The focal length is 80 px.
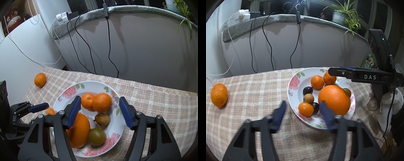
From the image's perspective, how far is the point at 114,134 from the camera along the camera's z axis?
104 mm

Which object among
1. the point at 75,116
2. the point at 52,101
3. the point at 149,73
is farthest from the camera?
the point at 149,73

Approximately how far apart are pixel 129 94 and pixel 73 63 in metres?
0.521

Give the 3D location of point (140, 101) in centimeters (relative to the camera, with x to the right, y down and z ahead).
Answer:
(9.6, 5.6, 15.4)

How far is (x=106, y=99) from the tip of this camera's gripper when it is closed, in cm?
1.2

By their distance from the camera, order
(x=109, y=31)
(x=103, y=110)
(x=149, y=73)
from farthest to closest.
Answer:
(x=149, y=73) > (x=109, y=31) > (x=103, y=110)

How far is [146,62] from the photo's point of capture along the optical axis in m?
0.309

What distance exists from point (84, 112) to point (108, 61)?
31.9 centimetres

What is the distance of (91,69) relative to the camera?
0.549 m

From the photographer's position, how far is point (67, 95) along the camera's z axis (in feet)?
0.625

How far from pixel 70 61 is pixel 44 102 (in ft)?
1.395

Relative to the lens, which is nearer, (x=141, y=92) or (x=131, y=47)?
(x=141, y=92)

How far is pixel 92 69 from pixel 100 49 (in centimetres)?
19.3

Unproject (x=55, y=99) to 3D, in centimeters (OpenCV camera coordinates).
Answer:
(-15.3, 7.6, 22.6)

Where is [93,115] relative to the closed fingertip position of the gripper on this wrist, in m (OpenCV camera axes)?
(-0.014, 0.049, 0.030)

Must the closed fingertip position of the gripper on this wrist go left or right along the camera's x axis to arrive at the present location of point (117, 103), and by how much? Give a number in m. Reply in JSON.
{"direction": "right", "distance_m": 0.034}

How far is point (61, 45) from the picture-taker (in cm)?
47.5

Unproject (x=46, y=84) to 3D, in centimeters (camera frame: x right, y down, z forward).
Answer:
(-25.6, 2.9, 30.2)

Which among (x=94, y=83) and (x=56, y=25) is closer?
(x=94, y=83)

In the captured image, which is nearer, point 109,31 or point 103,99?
point 103,99

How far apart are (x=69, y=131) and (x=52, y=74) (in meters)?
0.328

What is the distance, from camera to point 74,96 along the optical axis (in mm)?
192

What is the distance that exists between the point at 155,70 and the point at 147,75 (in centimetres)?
5.5

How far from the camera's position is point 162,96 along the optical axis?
0.457 feet

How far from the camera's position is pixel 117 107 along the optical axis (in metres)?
0.137

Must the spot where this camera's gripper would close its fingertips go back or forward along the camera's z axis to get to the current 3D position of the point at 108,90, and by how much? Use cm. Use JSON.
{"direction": "forward", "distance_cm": 3.5}

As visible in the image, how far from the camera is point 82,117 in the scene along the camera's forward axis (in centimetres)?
11.7
